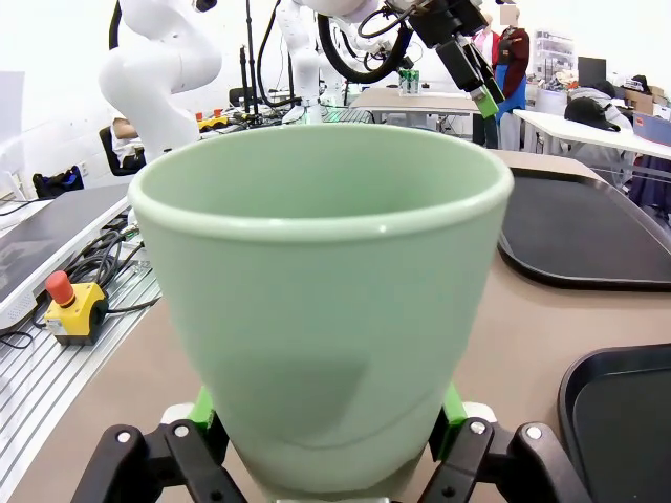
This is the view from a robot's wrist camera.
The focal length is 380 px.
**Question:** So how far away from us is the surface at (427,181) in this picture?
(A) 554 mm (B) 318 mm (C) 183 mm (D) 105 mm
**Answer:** (D)

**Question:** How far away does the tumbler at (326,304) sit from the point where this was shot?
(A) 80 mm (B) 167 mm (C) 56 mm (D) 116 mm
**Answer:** (C)

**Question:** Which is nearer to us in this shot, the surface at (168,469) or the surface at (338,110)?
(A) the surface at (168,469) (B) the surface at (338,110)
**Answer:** (A)

